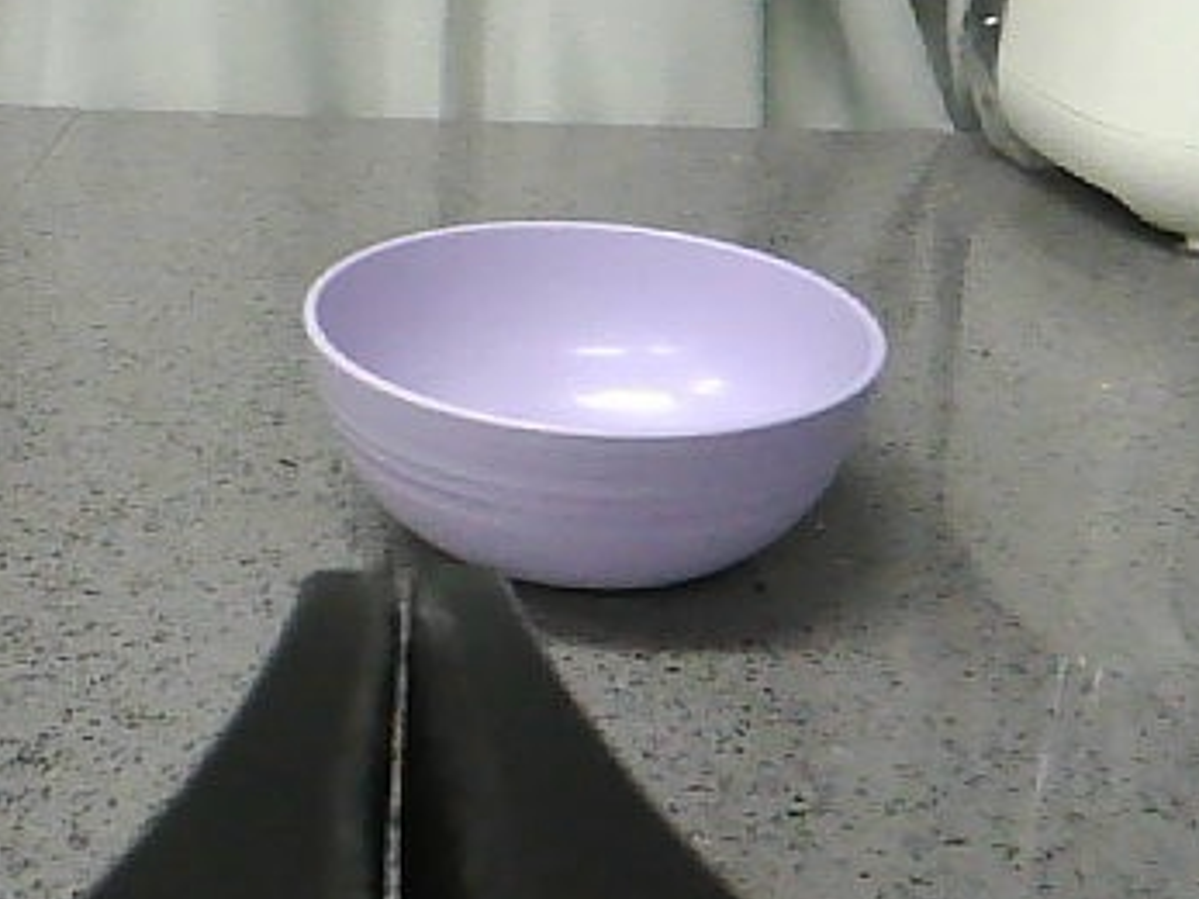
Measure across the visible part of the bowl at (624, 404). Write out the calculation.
Real size: about 11.6 cm
Edge pixels: (326, 404), (865, 404)
Apparent size = 865 - 326 = 539 px
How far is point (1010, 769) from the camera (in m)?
0.339
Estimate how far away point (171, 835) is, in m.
0.082
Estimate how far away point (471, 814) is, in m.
0.085
